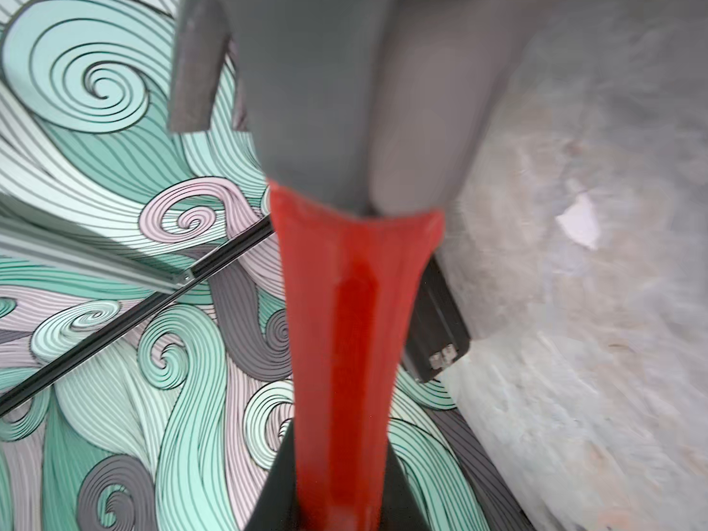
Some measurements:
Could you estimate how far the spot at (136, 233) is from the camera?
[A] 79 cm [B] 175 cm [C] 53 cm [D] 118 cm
C
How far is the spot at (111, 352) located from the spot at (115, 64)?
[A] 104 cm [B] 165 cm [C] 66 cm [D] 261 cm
C
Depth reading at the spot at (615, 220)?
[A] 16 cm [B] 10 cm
B
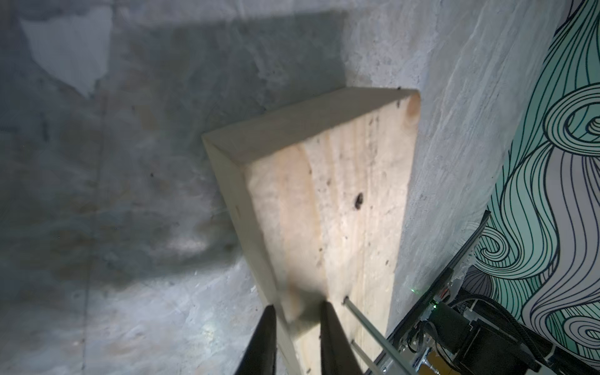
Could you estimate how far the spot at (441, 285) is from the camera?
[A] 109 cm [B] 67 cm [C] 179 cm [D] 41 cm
D
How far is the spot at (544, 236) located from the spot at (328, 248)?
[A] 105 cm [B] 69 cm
B
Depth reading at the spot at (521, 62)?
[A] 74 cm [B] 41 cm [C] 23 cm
C
